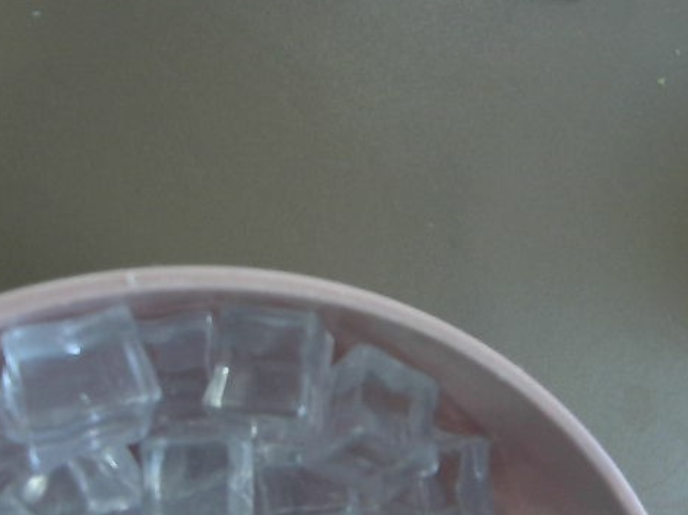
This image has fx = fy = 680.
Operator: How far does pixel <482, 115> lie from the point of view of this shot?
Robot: 0.226 meters from the camera.
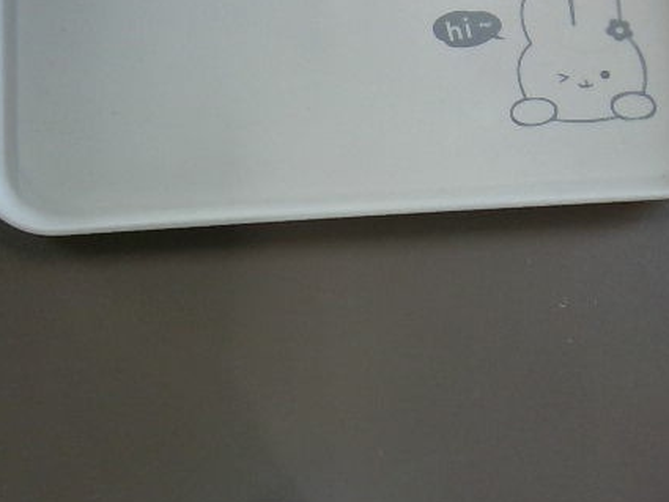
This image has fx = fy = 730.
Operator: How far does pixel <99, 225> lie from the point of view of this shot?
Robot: 0.280 meters from the camera.
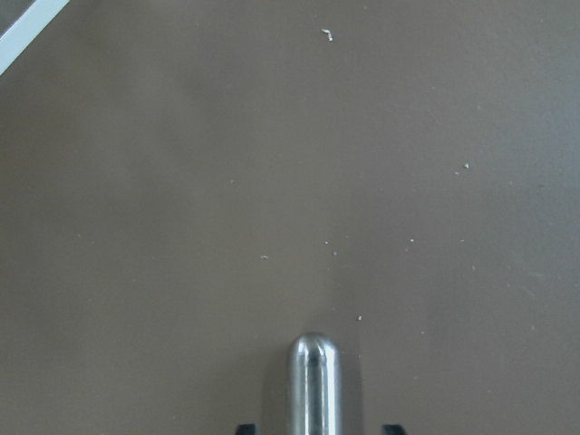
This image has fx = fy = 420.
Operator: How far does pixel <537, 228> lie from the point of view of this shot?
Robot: 0.214 meters from the camera.
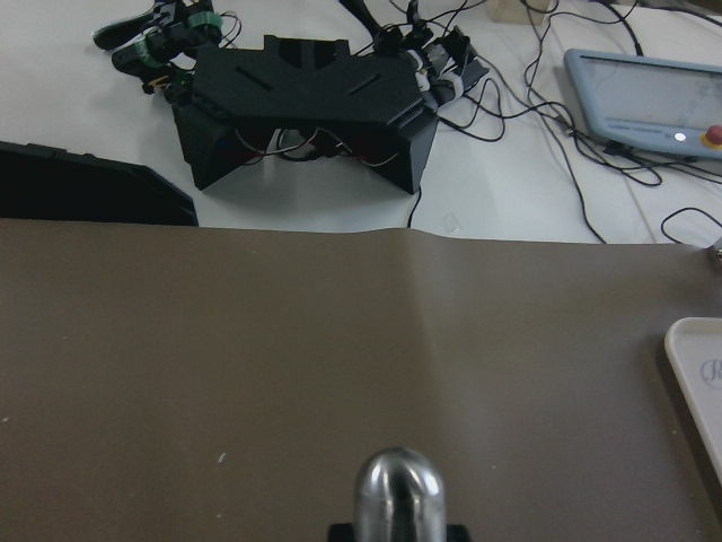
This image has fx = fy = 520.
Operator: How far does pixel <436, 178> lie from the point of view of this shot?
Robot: 0.689 meters from the camera.
